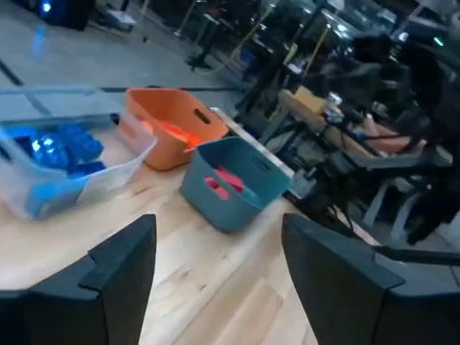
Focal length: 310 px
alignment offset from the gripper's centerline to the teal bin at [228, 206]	4.6 cm right and 14.4 cm down
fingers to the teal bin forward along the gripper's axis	31.8 cm
